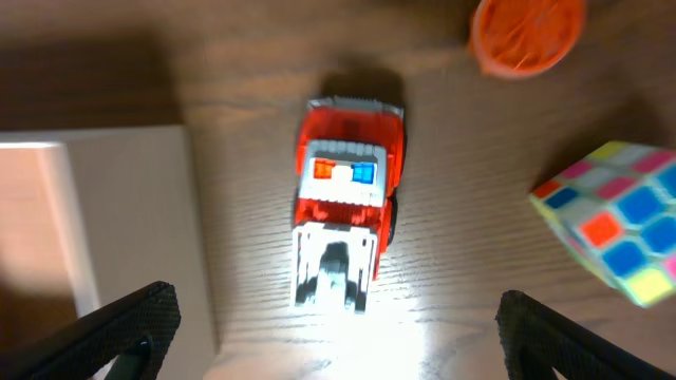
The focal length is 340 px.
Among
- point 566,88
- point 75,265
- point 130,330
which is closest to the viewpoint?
point 130,330

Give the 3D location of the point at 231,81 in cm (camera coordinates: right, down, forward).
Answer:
(-6.8, -7.0, 22.4)

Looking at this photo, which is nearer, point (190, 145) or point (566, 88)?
point (566, 88)

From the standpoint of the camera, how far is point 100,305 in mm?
157

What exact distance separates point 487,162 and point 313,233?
4.91 inches

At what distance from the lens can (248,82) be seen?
0.732 feet

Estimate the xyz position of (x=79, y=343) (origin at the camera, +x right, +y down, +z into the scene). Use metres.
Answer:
(-0.049, 0.030, 0.065)

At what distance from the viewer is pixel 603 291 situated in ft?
0.739

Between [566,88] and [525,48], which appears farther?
[566,88]

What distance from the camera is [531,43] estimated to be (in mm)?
175

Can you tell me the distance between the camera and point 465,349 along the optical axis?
249mm

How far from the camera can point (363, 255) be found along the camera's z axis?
164mm

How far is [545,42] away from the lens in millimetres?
174

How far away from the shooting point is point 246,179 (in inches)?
9.42

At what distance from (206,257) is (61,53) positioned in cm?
17.3

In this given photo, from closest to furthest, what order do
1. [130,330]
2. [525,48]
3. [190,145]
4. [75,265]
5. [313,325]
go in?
[130,330], [75,265], [525,48], [190,145], [313,325]

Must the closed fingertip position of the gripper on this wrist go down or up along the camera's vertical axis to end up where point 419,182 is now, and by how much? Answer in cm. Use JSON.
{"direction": "up", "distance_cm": 3.9}

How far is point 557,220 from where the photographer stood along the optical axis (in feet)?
0.605

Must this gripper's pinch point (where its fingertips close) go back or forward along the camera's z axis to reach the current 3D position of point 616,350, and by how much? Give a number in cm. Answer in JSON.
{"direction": "back", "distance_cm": 3.2}

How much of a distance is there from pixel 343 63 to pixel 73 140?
148 mm

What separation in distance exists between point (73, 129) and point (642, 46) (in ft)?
1.210

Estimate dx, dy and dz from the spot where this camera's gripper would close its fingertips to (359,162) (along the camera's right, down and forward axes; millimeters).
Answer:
(11, -47, 61)

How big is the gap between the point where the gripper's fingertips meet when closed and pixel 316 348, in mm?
193

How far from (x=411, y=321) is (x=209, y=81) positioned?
21.9 cm

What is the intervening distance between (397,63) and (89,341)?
7.78 inches

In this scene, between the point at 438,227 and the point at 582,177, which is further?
the point at 438,227

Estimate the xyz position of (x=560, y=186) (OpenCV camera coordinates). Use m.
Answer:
(0.130, -0.001, 0.197)
